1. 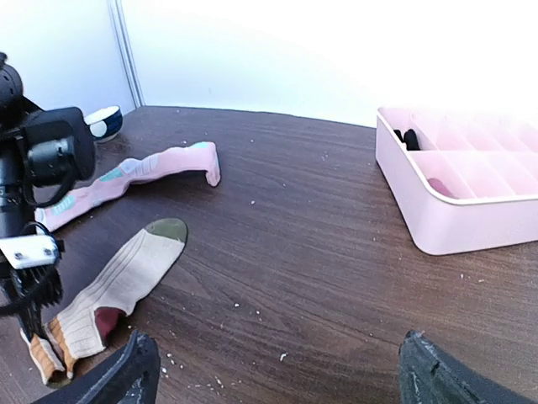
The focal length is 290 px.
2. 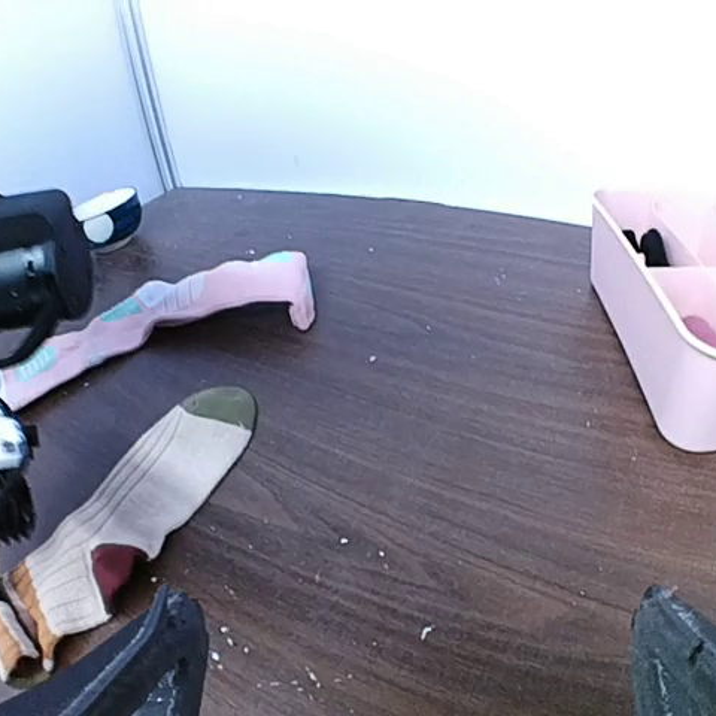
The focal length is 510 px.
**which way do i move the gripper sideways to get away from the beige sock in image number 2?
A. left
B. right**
B. right

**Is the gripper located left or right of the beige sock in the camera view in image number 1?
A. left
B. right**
B. right

